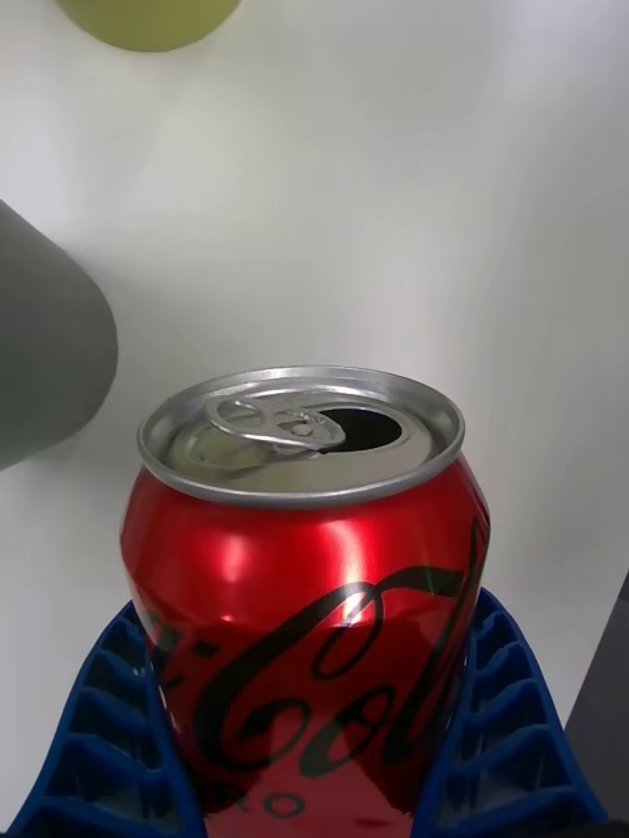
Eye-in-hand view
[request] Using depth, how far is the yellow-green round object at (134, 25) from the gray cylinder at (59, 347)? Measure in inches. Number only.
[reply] 9.3
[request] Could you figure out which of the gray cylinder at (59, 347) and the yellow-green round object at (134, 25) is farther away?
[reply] yellow-green round object
